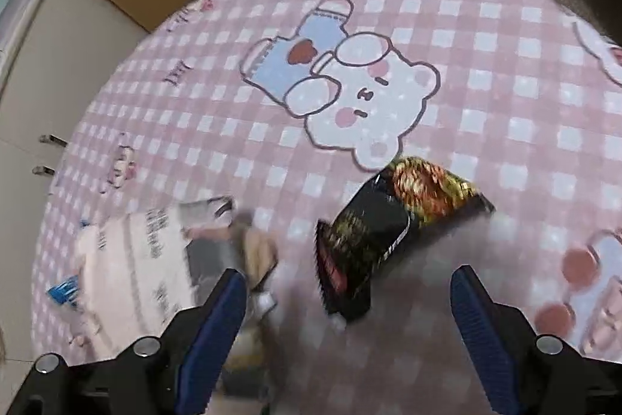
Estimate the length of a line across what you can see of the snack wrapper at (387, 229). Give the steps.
Actual span ≈ 7.7 cm
Edges: (318, 286), (455, 174)
Span in pixels = sqrt((455 - 318)^2 + (286 - 174)^2) = 177 px
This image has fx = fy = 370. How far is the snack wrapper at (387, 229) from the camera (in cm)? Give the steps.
Depth = focal length * actual span / span in pixels = 370 * 7.7 / 177 = 16.1 cm
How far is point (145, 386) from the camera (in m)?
0.06
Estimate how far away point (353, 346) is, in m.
0.16
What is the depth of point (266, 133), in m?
0.21
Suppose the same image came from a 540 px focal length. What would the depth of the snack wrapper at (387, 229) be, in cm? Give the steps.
Depth = focal length * actual span / span in pixels = 540 * 7.7 / 177 = 23.5 cm
